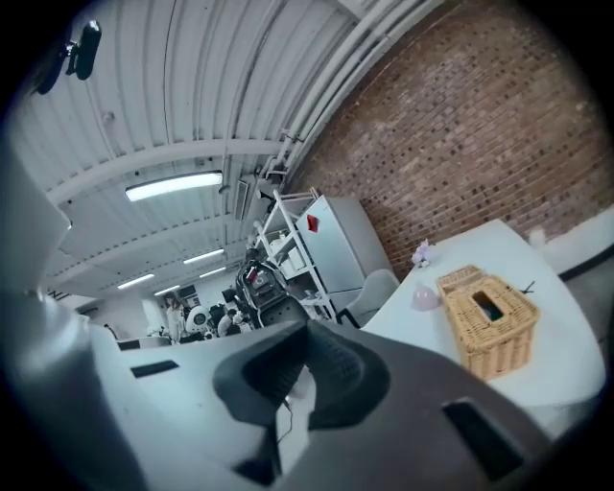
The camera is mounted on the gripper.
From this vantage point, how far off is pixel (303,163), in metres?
2.11 metres

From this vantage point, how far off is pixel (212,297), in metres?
4.81 metres

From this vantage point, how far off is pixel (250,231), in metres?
4.65 metres

